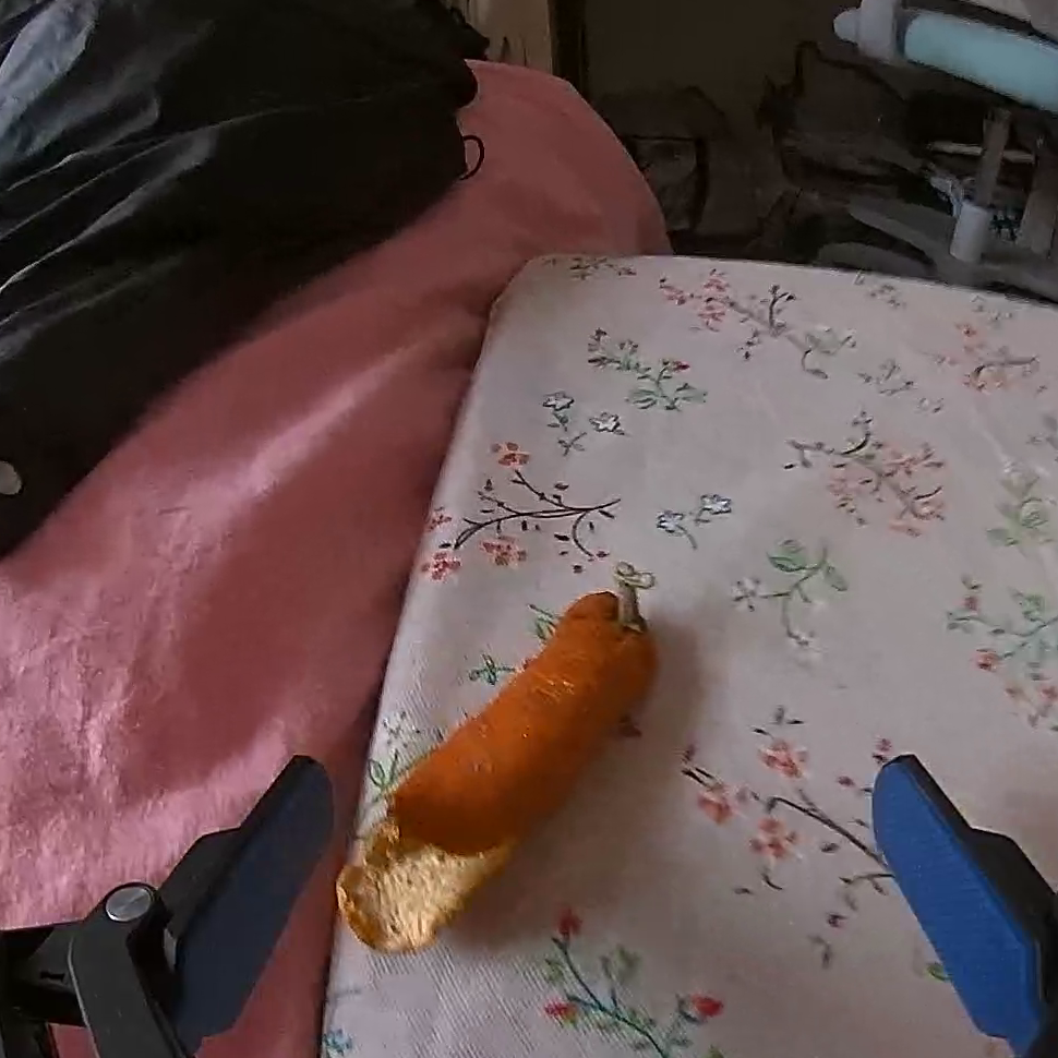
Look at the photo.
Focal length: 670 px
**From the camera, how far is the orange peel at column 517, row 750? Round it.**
About 13 cm from the camera.

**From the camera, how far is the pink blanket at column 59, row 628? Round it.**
About 12 cm from the camera.

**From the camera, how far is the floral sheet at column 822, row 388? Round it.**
About 23 cm from the camera.

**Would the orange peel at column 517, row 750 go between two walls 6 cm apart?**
yep

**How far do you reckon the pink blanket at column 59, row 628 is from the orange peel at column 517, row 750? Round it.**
That's roughly 11 cm.

